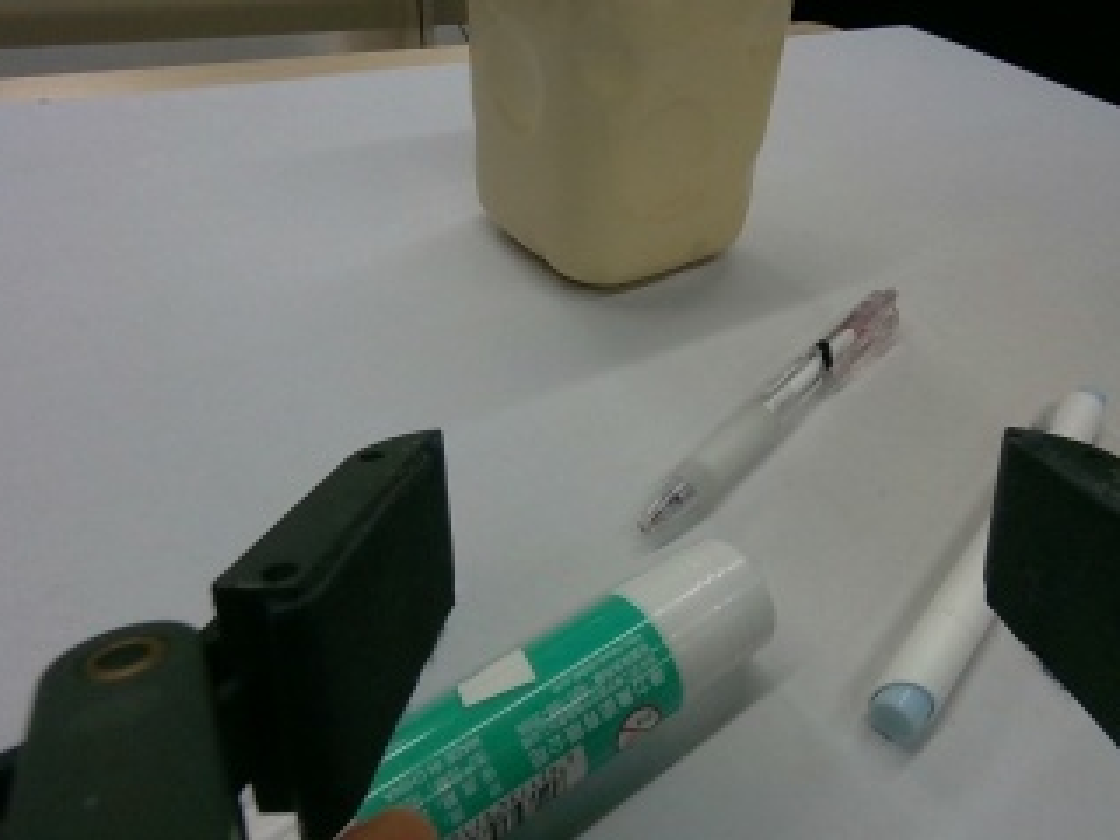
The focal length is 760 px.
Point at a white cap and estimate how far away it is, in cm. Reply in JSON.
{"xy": [701, 596], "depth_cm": 14.9}
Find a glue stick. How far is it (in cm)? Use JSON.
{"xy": [495, 750], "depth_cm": 12.1}
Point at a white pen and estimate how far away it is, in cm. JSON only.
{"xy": [922, 673], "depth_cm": 15.7}
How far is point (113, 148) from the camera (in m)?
0.31
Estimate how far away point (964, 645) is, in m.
0.17
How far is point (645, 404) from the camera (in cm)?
22.7
